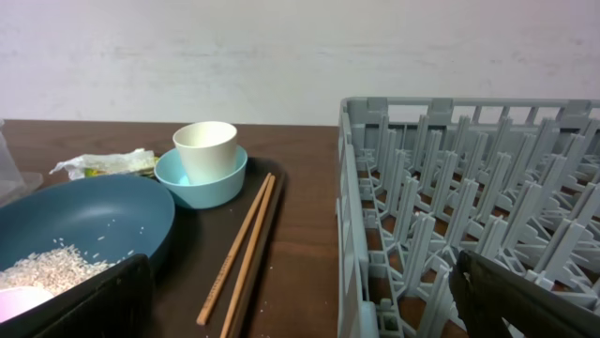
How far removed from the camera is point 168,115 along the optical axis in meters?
0.642

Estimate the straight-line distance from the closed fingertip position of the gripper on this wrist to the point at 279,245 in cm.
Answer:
24.5

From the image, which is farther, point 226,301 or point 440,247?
point 440,247

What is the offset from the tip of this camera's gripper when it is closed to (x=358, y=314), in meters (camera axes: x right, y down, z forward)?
(0.032, 0.041, 0.061)

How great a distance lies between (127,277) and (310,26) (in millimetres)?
530

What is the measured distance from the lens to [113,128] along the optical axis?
2.070ft

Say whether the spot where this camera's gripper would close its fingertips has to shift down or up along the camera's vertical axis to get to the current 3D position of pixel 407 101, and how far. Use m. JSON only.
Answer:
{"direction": "up", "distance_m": 0.131}

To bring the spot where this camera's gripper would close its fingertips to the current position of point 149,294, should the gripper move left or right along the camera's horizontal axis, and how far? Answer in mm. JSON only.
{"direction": "left", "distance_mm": 46}

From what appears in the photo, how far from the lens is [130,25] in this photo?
0.560m

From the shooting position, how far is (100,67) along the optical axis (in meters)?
0.605

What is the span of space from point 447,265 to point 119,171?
0.412 metres

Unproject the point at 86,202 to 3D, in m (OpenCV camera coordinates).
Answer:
(-0.253, 0.042, 0.362)

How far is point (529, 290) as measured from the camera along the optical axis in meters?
0.067

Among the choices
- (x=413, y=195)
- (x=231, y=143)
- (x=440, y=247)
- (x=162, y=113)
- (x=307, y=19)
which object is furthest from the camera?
(x=162, y=113)

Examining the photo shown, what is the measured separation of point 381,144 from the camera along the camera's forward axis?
0.463 metres

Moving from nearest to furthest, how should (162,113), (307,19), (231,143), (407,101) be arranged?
(231,143) → (407,101) → (307,19) → (162,113)

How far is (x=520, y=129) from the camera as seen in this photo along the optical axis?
0.410m

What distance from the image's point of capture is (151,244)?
32.9 cm

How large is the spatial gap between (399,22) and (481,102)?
194 mm

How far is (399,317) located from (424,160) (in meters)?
0.279

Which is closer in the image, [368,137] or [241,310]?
[241,310]

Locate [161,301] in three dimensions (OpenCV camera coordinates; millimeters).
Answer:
(-122, 120, 271)

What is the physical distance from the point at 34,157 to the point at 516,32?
84.7cm

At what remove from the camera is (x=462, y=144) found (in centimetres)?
42.9

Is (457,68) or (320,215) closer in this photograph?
(320,215)

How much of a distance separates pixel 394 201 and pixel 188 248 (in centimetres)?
23.6

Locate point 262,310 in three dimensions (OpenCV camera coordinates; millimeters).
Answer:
(-30, 125, 267)
